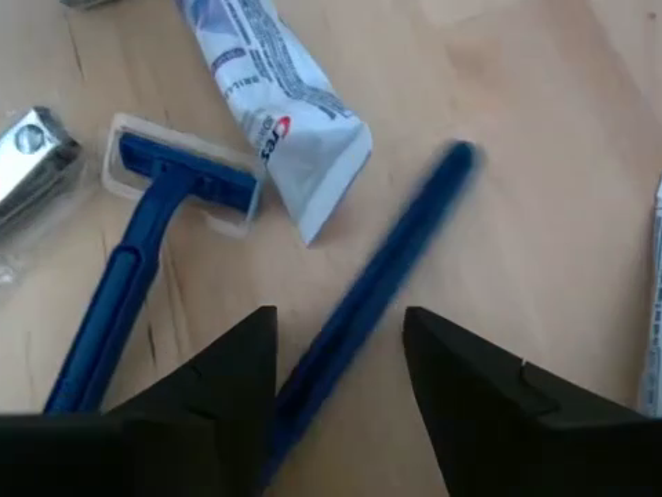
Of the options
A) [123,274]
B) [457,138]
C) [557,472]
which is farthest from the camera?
[457,138]

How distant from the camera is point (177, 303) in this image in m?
0.12

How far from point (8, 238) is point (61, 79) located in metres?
0.05

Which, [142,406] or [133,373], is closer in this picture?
[142,406]

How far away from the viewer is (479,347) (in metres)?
0.08

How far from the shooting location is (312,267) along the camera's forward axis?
11.8cm

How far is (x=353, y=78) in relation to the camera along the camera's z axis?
13.3 cm

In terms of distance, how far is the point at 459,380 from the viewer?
0.253 ft

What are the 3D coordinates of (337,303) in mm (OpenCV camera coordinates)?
(1, 14, 115)

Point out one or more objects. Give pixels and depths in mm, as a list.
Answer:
- blue razor [141,256]: 102 mm
- dark blue stick [389,262]: 117 mm
- white tube [271,95]: 105 mm

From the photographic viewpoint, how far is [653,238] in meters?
0.12

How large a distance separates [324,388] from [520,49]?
0.11 m

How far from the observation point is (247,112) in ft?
0.35

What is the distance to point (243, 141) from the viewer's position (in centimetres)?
12.7

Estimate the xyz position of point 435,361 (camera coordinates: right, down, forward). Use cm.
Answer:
(2.0, 2.2, 8.7)

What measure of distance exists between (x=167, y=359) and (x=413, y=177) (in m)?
0.08

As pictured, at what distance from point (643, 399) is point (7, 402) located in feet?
0.50
